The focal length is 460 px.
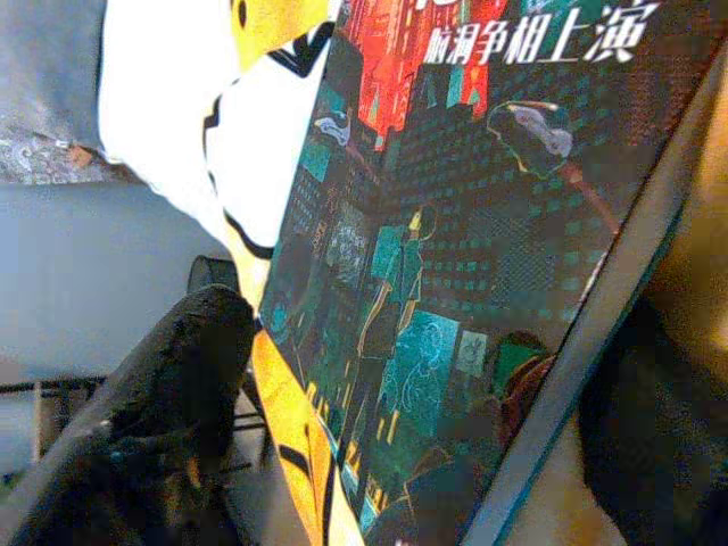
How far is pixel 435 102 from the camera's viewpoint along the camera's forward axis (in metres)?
0.097

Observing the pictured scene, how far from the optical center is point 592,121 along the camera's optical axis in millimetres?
64

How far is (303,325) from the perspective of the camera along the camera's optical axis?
0.160 metres

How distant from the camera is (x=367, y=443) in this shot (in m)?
0.109

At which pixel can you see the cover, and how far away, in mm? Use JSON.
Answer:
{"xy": [455, 286], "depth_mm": 84}

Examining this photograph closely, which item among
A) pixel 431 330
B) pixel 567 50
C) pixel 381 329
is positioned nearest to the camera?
pixel 567 50

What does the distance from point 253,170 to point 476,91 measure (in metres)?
0.147

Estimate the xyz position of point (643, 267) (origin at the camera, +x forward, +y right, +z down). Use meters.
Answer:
(0.063, 0.038, 0.000)

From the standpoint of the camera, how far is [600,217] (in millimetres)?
62

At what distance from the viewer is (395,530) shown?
92mm

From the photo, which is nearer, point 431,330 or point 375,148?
point 431,330

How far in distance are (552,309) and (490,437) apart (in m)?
0.023

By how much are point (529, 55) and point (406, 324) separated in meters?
0.055

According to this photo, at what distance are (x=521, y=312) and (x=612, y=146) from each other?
0.026 meters

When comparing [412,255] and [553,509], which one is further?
[412,255]

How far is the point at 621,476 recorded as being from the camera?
7.1 centimetres

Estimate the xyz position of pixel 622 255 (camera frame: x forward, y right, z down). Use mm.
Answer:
(61, 34, -2)

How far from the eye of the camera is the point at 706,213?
0.064 meters
